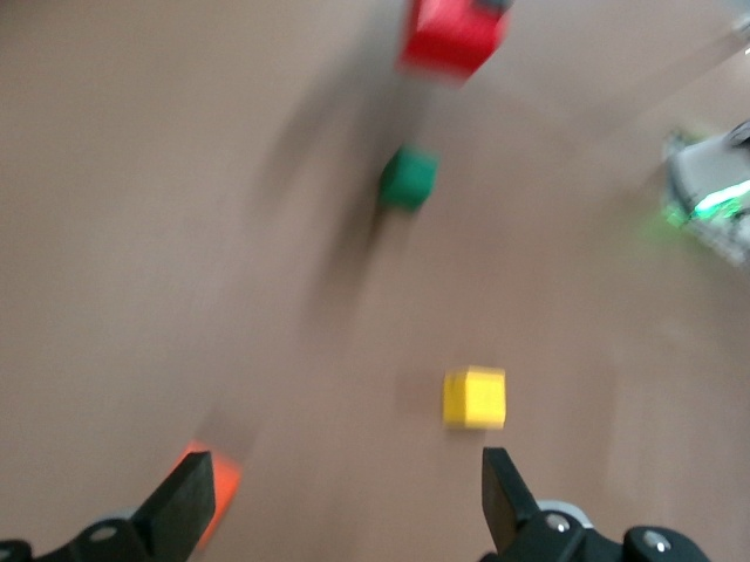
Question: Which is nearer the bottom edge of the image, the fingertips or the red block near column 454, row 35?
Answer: the fingertips

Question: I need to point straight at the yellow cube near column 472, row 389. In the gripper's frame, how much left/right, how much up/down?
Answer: 4.3 inches to the right, 2.9 inches down

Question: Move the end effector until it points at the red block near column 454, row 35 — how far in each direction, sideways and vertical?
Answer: 2.9 inches to the right, 10.1 inches up

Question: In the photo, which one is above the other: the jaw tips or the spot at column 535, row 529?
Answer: the jaw tips

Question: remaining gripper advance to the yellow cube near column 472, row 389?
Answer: about 12.0 inches

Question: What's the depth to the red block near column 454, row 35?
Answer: about 15.3 inches

